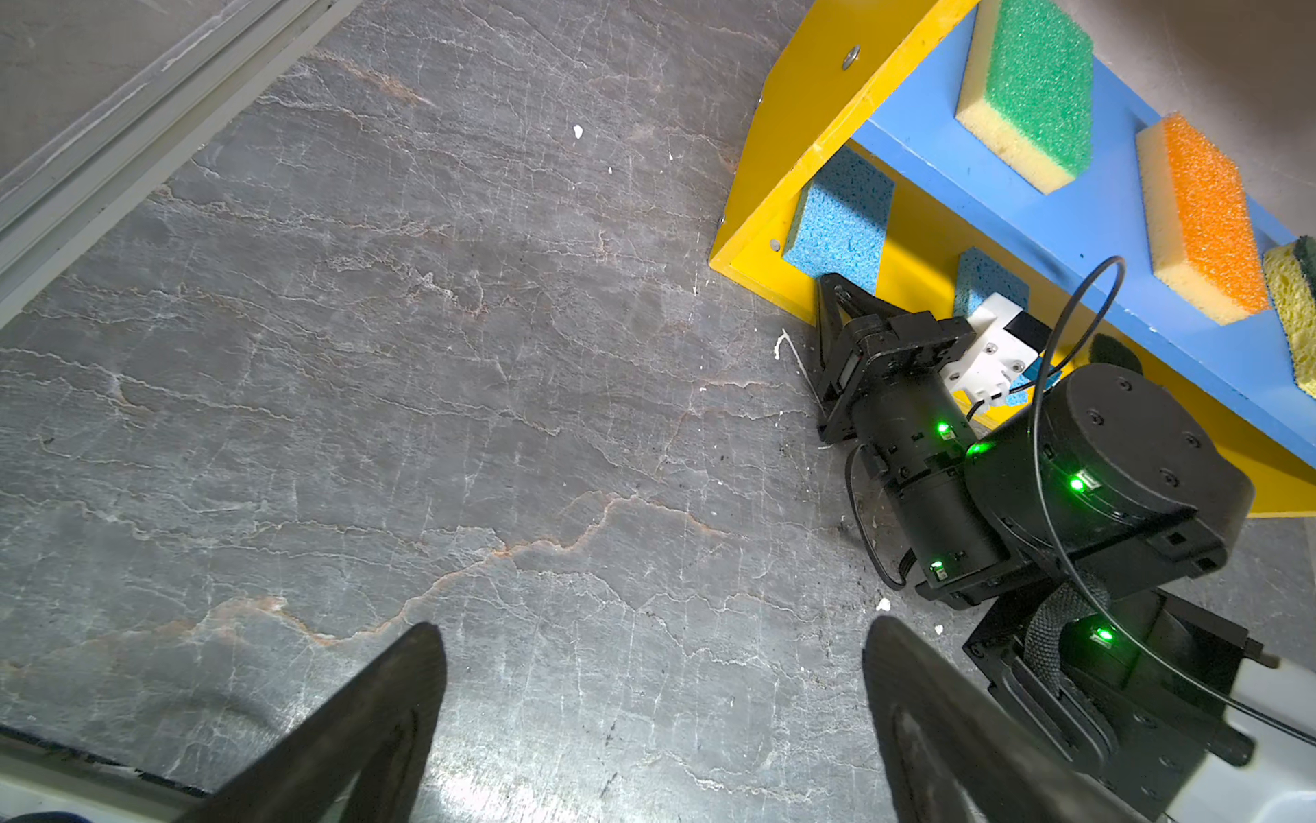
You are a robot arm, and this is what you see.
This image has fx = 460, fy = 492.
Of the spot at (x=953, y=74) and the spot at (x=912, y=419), the spot at (x=953, y=74) is higher.
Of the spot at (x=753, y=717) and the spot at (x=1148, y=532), the spot at (x=1148, y=532) is higher.
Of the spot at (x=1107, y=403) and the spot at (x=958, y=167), the spot at (x=1107, y=403) is higher.
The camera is 270 millimeters above the work surface.
